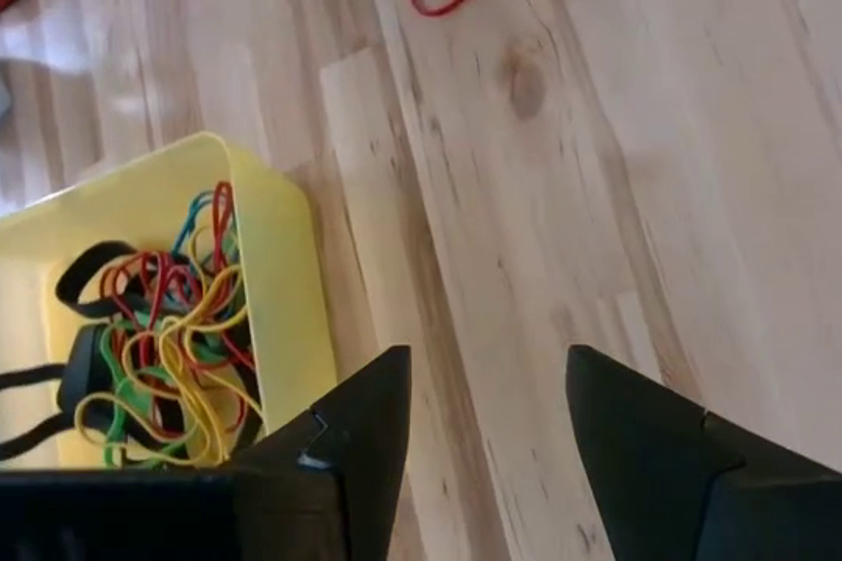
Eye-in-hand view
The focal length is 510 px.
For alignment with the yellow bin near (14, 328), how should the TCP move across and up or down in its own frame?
31.8 centimeters to the left; 9.2 centimeters down.
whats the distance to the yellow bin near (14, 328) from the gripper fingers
Roughly 39.8 centimeters.
